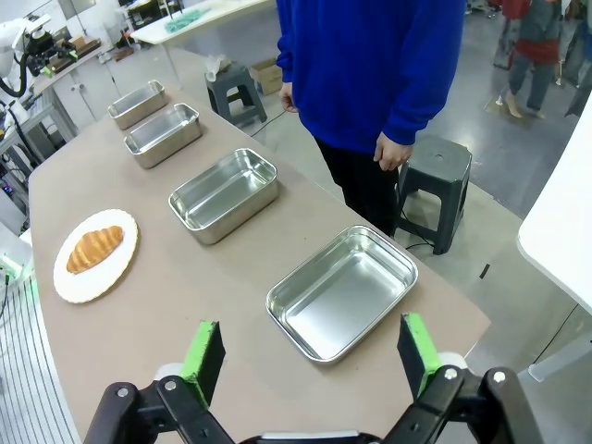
> Please compare the spot at pixel [462, 189] and the bread near [95, 248] and say which is nearer to the camera.
A. the bread near [95, 248] B. the spot at pixel [462, 189]
A
> Note to self: check how much farther the spot at pixel [11, 209] is from the camera than the spot at pixel [339, 319].
A. 60 centimeters B. 146 centimeters C. 226 centimeters D. 94 centimeters
B
> Give me the range from the camera to the spot at pixel [462, 240].
A. 291 centimeters B. 208 centimeters C. 408 centimeters D. 148 centimeters
D
> Need depth of the spot at pixel [537, 394] from the camera.
A. 484 centimeters B. 98 centimeters C. 284 centimeters D. 167 centimeters
B
> The spot at pixel [184, 68] is how far from the camera?
A. 175 centimeters B. 308 centimeters
B
> How far off is the spot at pixel [215, 336] from whoever took this picture?
A. 7 centimeters B. 13 centimeters
B
> Can you estimate how far the bread near [95, 248] is from the spot at pixel [11, 209]?
A. 495 centimeters B. 104 centimeters C. 226 centimeters
C
> What is the direct line distance between the spot at pixel [462, 240] and the spot at pixel [184, 68]?
A. 216 centimeters B. 153 centimeters C. 306 centimeters
C
